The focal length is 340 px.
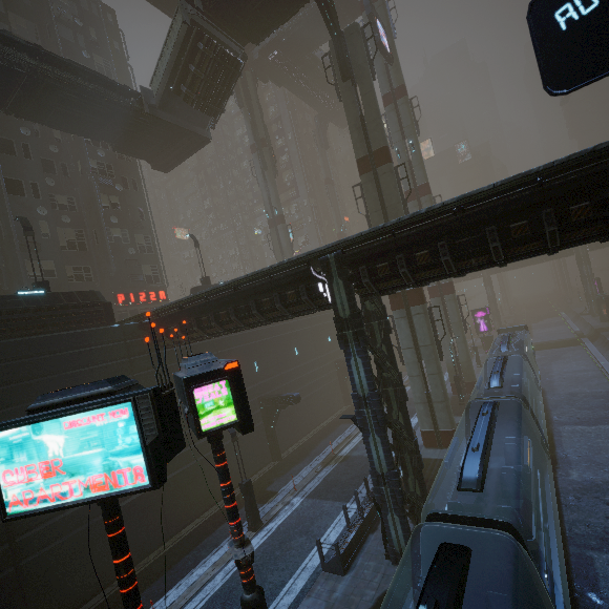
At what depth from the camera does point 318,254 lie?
12.6m

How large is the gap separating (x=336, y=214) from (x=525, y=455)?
4814cm

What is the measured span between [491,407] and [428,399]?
892 centimetres

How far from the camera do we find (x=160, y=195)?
259 feet

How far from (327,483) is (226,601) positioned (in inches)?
329

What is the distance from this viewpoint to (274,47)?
130ft

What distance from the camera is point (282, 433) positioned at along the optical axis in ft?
88.9

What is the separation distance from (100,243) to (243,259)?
123 feet

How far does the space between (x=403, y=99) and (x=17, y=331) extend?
32.6m

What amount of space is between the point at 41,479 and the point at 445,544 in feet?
23.6

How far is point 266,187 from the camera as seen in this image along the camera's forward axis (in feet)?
129

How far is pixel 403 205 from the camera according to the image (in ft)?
68.5

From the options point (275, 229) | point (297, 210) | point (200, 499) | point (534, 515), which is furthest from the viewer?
point (297, 210)

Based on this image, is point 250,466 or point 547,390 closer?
point 250,466

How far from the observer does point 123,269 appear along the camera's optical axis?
29.7 m

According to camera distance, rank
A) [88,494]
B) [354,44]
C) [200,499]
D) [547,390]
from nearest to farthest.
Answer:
[88,494] → [200,499] → [354,44] → [547,390]

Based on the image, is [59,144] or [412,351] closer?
[412,351]

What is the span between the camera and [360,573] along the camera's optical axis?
12391 mm

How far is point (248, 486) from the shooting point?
17.0 metres

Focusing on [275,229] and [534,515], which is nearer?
[534,515]

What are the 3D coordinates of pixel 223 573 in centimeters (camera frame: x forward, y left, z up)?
(1432, 350, -1164)

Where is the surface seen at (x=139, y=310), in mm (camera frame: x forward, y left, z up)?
(31942, 15389, -574)

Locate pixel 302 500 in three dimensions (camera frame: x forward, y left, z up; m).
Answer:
(18.62, 0.07, -11.04)
